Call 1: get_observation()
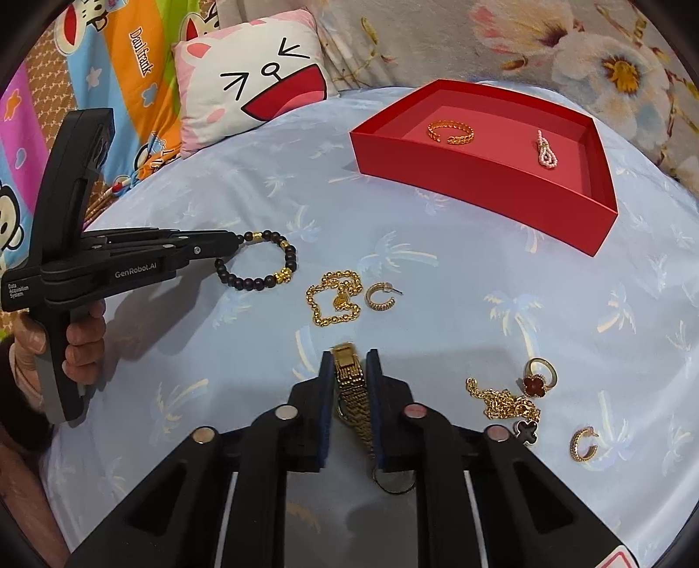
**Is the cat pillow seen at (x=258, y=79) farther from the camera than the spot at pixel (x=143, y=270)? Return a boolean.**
true

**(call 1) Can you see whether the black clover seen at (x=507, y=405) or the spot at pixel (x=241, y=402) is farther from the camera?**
the spot at pixel (x=241, y=402)

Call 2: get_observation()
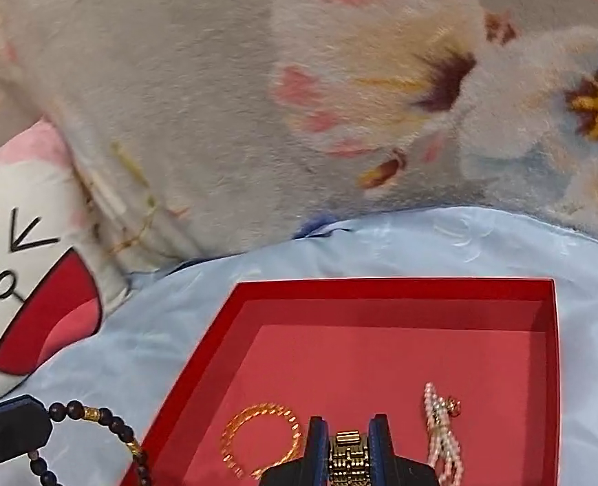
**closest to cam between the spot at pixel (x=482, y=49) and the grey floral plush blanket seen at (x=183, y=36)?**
the spot at pixel (x=482, y=49)

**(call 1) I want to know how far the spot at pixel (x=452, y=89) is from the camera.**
approximately 0.30 m

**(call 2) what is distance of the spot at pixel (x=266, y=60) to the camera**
approximately 0.32 m

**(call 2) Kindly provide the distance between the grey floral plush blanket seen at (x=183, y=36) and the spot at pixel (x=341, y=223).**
approximately 0.23 m

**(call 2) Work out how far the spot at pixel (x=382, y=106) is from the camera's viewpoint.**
approximately 0.31 m

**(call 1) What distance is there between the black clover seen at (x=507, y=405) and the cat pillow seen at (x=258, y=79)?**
approximately 0.62 m

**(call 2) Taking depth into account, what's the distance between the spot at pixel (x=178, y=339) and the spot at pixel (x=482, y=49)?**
approximately 0.36 m

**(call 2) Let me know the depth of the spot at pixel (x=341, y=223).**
approximately 0.39 m

